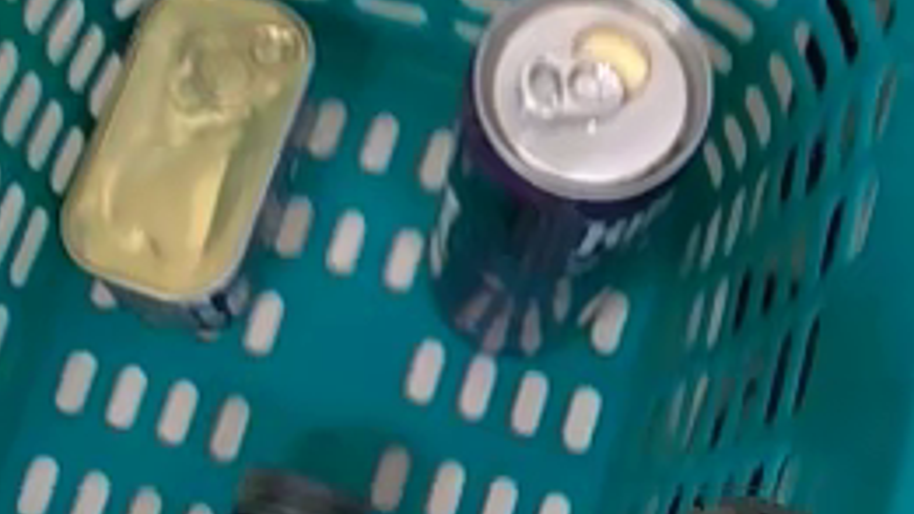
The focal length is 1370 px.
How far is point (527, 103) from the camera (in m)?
0.31
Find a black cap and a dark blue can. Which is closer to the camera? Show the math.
Black cap: at (281, 501), depth ≈ 39.3 cm
Dark blue can: at (586, 110), depth ≈ 31.1 cm
Comparison: 31.1 < 39.3
Closer to the camera: dark blue can
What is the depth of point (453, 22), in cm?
44.6
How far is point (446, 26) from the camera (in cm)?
44.9
